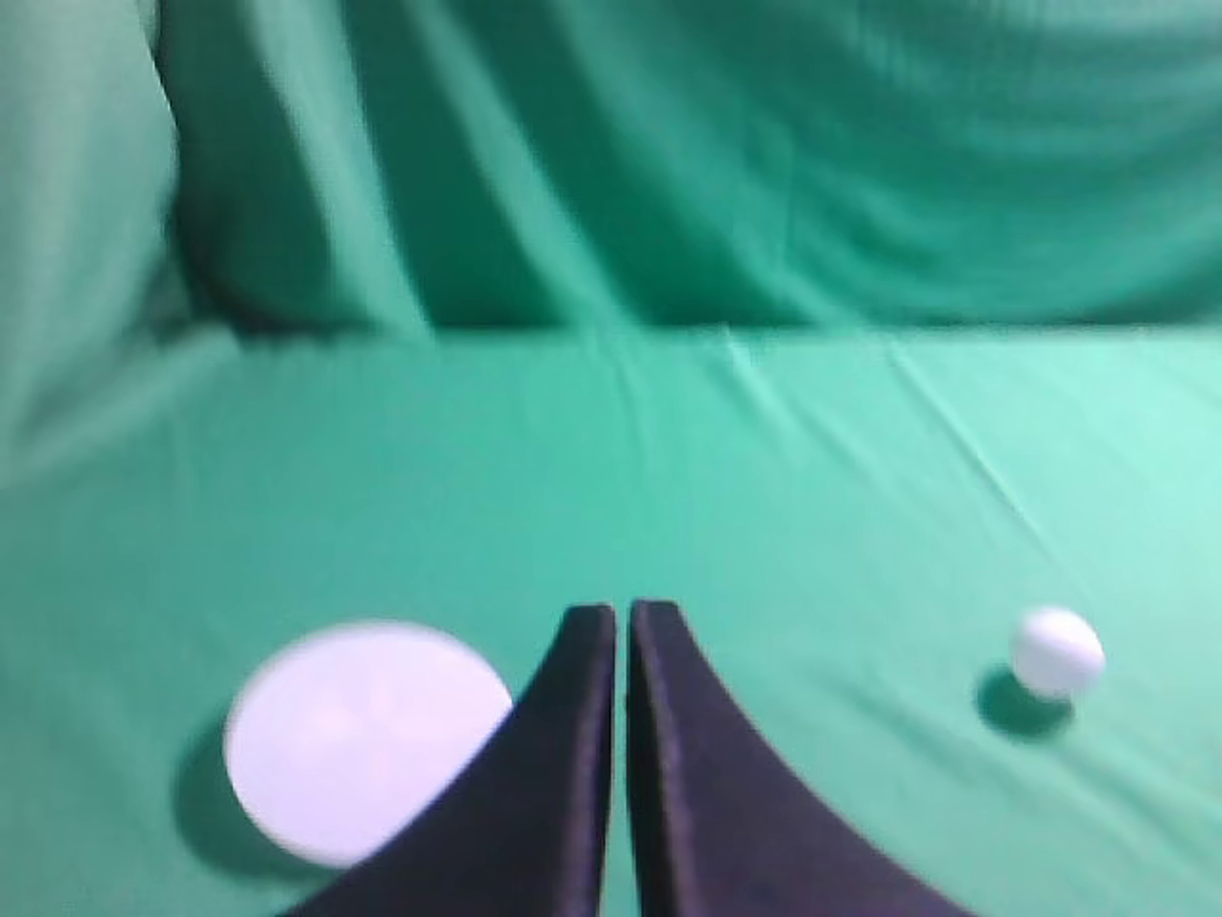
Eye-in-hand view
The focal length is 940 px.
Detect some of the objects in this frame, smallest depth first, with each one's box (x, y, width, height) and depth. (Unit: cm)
white round plate: [223, 623, 289, 244], 39.8 cm
white ball: [1012, 608, 94, 93], 42.5 cm

